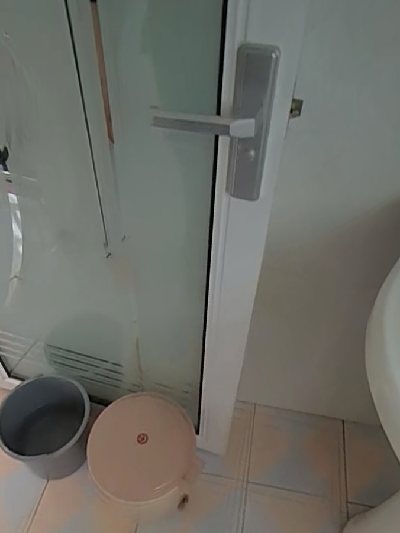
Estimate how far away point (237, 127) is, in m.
0.435
